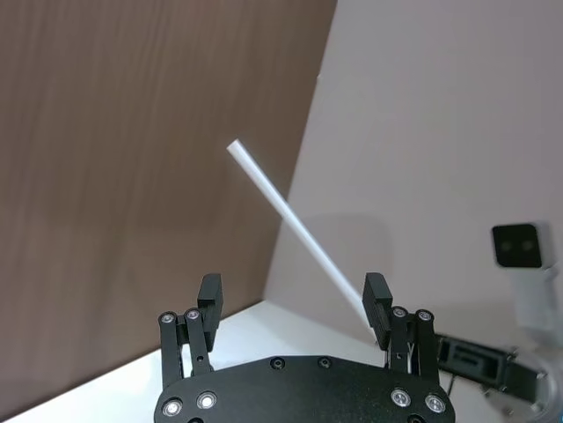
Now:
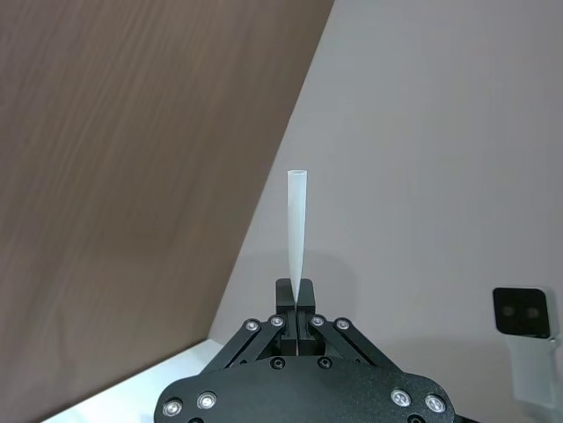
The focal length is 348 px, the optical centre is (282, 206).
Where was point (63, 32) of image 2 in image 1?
[132, 50]
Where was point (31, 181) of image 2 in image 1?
[135, 167]
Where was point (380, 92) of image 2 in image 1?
[433, 16]
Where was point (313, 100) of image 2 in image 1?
[366, 41]
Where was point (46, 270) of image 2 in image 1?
[159, 229]
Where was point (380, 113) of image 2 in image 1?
[436, 38]
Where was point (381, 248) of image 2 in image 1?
[452, 179]
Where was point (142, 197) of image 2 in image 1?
[220, 165]
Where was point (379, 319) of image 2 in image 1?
[457, 247]
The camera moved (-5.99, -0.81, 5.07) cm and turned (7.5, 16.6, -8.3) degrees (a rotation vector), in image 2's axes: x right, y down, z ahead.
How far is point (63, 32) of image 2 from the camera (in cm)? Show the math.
In image 1: (132, 50)
Lens distortion: small
With the camera's turn undone = (132, 50) rotated by (-7.5, -16.6, 8.3) degrees = (32, 50)
Disparity in x = 32 - 63 = -31 px
Pixels from centre = 32 - 282 = -250 px
Depth = (focal length × move right - pixels from centre × move ahead) / disparity = (348 × (-5.99) - (-250) × 5.07) / (-31) = (-2084.52 - (-1267.5)) / (-31) = -817.02 / (-31) = 26.4 cm
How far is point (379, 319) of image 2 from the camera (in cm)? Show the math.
In image 1: (457, 247)
Lens distortion: small
With the camera's turn undone = (457, 247) rotated by (-7.5, -16.6, 8.3) degrees = (337, 305)
Disparity in x = 337 - 379 = -42 px
Pixels from centre = 337 - 282 = 55 px
Depth = (focal length × move right - pixels from centre × move ahead) / disparity = (348 × (-5.99) - 55 × 5.07) / (-42) = (-2084.52 - 278.85) / (-42) = -2363.37 / (-42) = 56.3 cm
